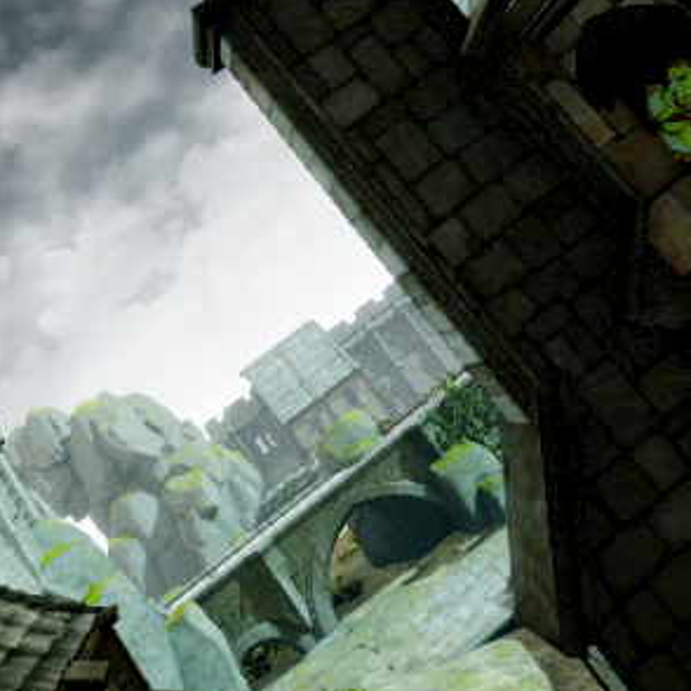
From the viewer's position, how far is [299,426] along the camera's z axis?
69.4 m

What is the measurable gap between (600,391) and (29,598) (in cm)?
904

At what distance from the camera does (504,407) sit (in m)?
7.87

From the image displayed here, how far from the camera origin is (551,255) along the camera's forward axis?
7.51m

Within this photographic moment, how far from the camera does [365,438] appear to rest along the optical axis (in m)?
40.7

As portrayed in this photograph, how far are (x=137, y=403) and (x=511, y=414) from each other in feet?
215

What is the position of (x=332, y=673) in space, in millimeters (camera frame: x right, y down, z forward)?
(-878, 12393, 32766)

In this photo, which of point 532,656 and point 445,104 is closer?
point 445,104

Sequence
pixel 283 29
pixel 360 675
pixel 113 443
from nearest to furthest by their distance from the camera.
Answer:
1. pixel 283 29
2. pixel 360 675
3. pixel 113 443

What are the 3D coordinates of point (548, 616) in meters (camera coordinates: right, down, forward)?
(1.65, 2.22, 7.41)

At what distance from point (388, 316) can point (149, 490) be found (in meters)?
27.9

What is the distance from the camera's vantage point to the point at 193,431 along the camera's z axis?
7119 cm

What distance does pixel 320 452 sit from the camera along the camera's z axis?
41.4 m

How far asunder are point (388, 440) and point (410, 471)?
1648 mm

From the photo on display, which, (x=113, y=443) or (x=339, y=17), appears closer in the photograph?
(x=339, y=17)

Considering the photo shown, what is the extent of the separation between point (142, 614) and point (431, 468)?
1664 cm

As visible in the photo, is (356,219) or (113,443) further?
(113,443)

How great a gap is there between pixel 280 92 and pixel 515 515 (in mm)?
4698

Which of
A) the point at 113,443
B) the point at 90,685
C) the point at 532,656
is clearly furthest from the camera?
the point at 113,443

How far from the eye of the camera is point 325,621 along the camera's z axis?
3647 centimetres

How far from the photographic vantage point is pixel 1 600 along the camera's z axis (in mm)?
11447

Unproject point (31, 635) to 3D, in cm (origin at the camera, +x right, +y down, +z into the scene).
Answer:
(-428, 383, 1049)

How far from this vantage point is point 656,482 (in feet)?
24.5
